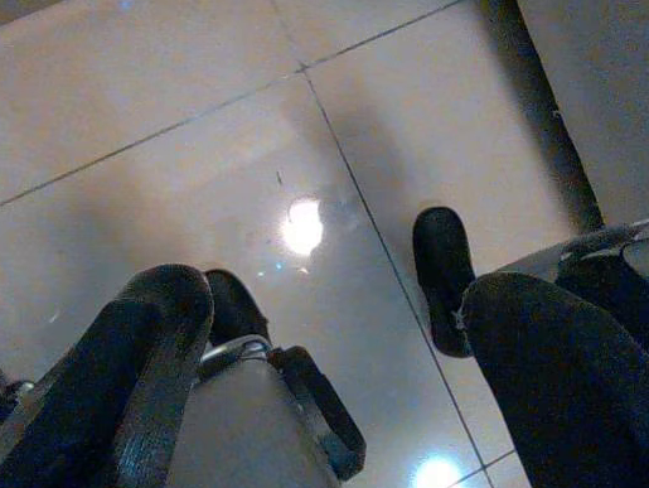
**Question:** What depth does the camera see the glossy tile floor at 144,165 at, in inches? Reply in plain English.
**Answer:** Relative to the camera, the glossy tile floor at 144,165 sits at a depth of 22.9 in.

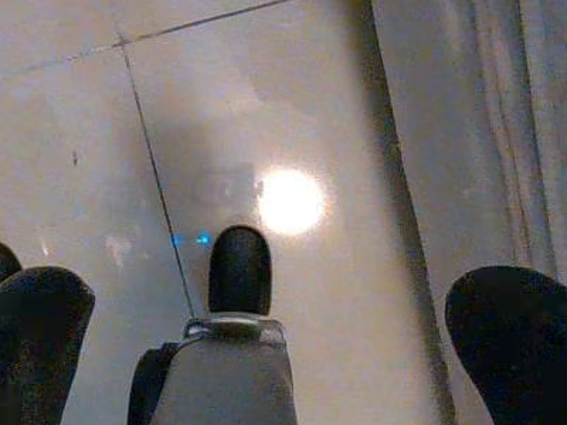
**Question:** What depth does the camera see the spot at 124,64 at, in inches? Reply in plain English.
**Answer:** Relative to the camera, the spot at 124,64 sits at a depth of 23.7 in.

